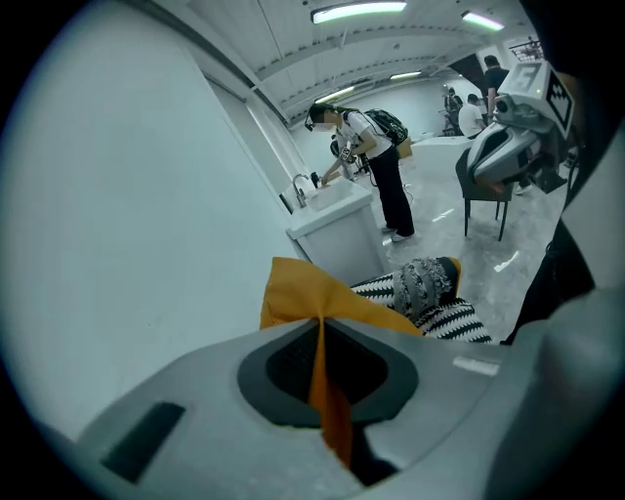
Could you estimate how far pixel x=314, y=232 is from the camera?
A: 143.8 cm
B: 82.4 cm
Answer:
B
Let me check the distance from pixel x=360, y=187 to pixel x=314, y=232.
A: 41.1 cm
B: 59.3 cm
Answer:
A
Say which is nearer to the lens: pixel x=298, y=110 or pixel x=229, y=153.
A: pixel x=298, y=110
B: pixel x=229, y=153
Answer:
B
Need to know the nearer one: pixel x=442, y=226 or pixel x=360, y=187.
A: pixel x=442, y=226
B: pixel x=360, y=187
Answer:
B
